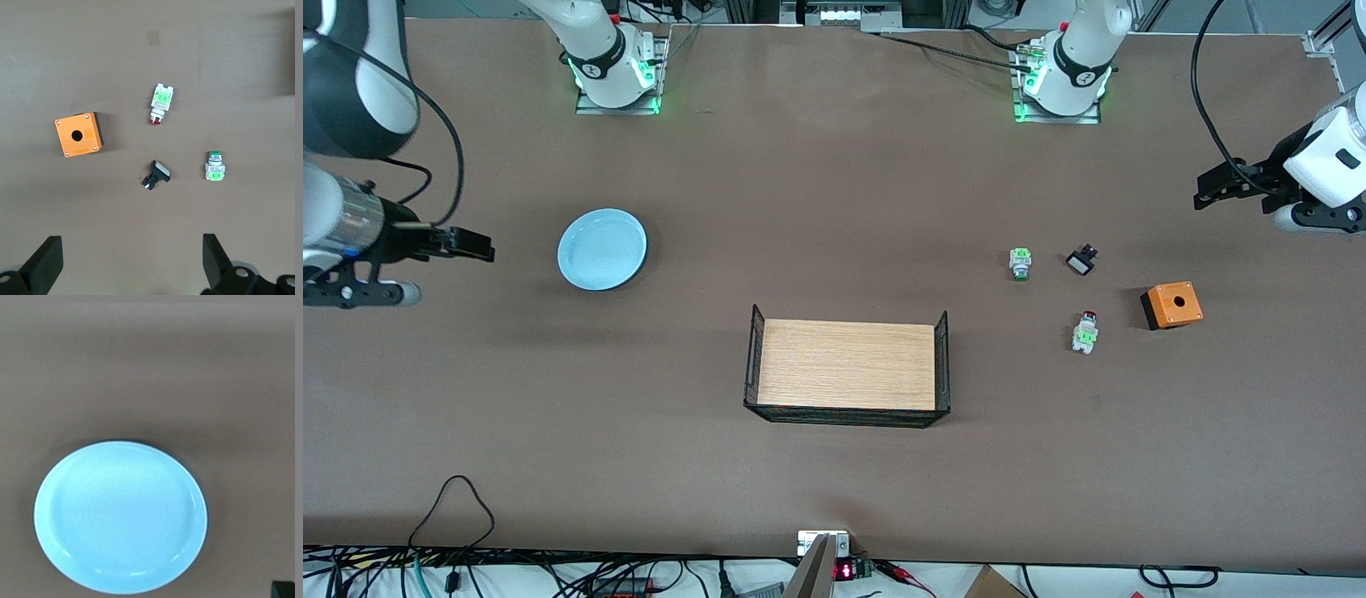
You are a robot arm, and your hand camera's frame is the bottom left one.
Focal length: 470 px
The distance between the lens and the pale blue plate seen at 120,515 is 517mm.
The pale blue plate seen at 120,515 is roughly 190mm across.
